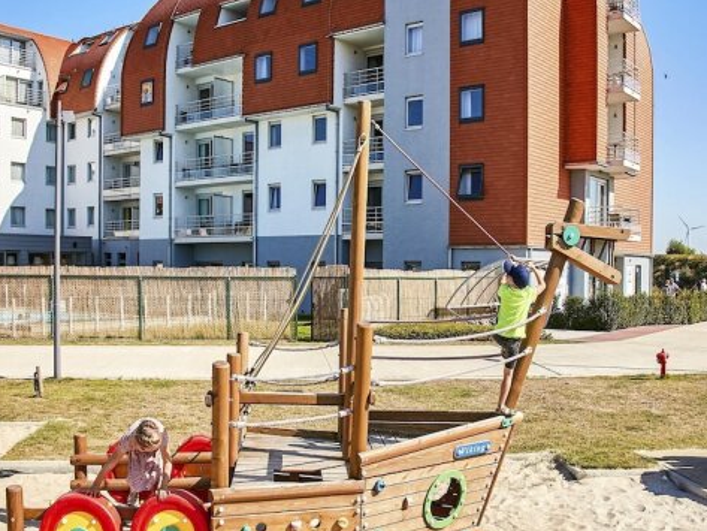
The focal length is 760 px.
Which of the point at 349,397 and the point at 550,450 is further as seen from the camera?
the point at 550,450

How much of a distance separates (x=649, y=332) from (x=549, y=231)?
74.4 feet

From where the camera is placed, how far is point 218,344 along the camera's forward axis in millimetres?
22151

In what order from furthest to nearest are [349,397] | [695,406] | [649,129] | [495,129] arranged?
1. [649,129]
2. [495,129]
3. [695,406]
4. [349,397]

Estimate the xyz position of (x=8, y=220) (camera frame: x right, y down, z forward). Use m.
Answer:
(-22.83, -2.96, 51.14)

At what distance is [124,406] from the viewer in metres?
12.5

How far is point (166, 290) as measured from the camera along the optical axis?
2421 centimetres

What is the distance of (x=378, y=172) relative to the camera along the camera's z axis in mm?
35520

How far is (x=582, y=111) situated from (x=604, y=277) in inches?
1063

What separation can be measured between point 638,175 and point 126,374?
3205 cm

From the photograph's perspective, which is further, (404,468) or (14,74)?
(14,74)

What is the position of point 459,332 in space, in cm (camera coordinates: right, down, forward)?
(330, 209, 2354)

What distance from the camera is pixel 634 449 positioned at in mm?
9794

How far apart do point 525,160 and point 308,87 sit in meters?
12.1

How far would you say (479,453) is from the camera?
6.53 meters

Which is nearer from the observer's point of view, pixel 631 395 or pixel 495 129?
pixel 631 395

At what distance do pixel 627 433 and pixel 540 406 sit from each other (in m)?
2.09

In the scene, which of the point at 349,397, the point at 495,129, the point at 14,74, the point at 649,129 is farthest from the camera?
the point at 14,74

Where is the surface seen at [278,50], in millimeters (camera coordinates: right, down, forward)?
(-3663, -10583, 37641)

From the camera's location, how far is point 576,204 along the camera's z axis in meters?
6.74

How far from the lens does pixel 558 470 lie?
29.2 feet

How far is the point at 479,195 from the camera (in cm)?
3061

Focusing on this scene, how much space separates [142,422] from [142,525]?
862mm
